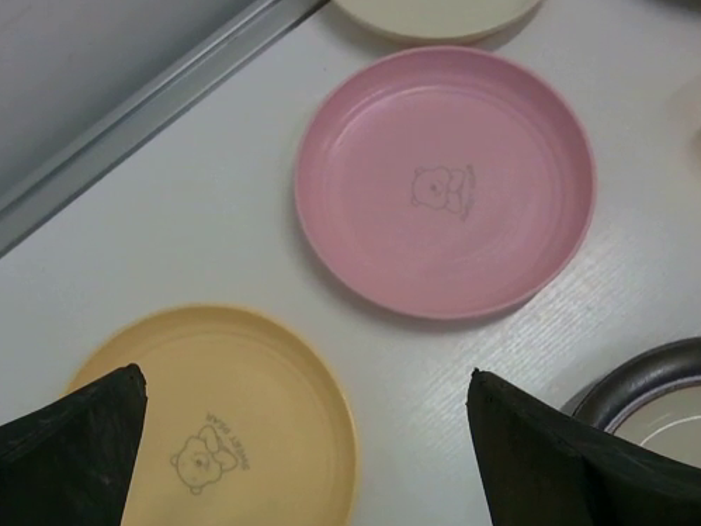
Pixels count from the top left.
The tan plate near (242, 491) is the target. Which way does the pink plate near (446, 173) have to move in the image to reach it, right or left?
Left
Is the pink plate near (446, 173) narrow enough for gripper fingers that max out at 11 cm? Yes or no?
No
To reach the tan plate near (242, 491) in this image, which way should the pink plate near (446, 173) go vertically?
Down
